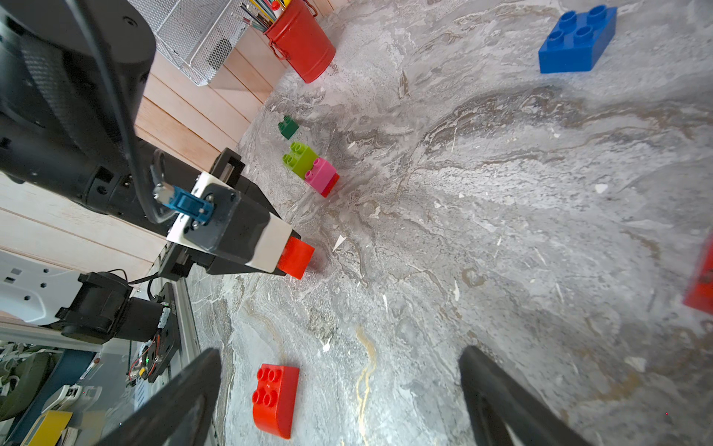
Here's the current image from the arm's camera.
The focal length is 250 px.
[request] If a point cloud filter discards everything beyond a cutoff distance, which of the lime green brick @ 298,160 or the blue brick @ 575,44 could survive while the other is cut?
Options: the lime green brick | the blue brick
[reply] the blue brick
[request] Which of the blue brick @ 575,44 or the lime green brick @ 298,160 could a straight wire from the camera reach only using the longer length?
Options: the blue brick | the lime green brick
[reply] the lime green brick
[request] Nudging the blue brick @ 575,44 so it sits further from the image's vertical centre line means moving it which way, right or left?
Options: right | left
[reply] right
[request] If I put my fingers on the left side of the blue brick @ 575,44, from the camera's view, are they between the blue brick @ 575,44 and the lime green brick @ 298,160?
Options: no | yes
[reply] yes
